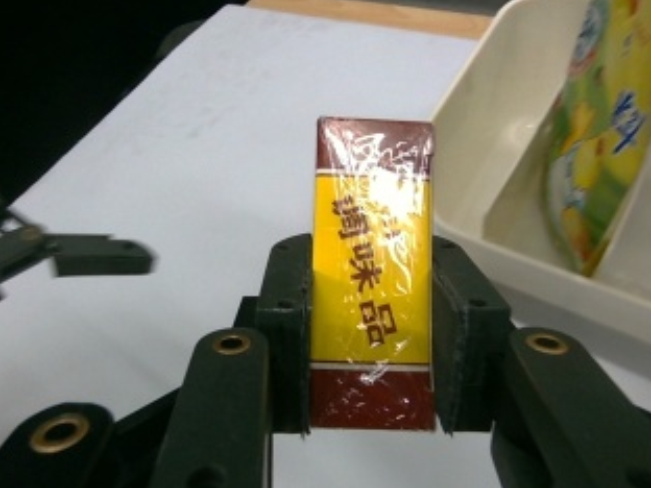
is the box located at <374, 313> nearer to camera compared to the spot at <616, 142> Yes.
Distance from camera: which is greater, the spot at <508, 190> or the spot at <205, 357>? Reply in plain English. the spot at <508, 190>
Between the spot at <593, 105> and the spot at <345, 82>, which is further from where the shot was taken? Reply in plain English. Farther: the spot at <345, 82>
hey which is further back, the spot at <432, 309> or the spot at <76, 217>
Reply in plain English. It would be the spot at <76, 217>.
